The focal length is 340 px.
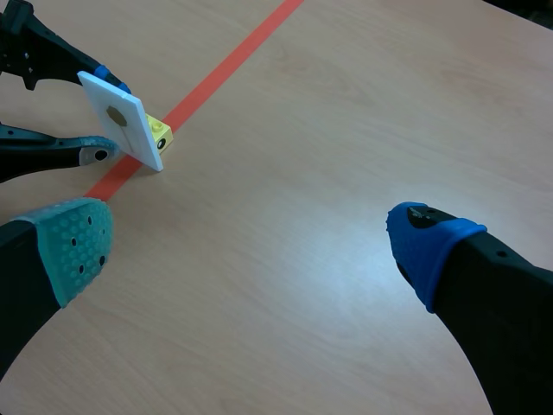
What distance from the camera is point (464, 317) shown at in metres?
0.080

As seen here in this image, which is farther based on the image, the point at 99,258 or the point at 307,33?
the point at 307,33

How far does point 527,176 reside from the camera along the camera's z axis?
1.206ft

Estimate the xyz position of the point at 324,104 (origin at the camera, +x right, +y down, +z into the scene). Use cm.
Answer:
(4.7, -11.4, 37.9)

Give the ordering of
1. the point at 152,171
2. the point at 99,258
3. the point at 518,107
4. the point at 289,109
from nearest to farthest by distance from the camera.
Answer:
the point at 99,258
the point at 152,171
the point at 289,109
the point at 518,107

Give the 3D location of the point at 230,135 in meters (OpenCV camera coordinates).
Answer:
(-0.053, -0.072, 0.347)

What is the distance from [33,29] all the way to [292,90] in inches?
9.37

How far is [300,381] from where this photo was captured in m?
0.259

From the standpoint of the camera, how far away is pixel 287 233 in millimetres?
309

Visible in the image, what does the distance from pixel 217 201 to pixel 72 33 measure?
273mm

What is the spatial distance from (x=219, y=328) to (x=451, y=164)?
289mm

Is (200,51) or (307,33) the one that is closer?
(200,51)

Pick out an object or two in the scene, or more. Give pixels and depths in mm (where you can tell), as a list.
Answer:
- table (302, 172): 338 mm
- card (122, 117): 264 mm
- yellow brick (158, 130)

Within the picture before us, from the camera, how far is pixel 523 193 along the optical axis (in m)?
0.358

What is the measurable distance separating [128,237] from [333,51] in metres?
0.320

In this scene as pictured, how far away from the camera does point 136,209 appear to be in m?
0.303

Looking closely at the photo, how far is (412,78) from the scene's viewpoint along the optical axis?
0.412 meters

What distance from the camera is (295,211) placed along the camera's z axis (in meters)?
0.319
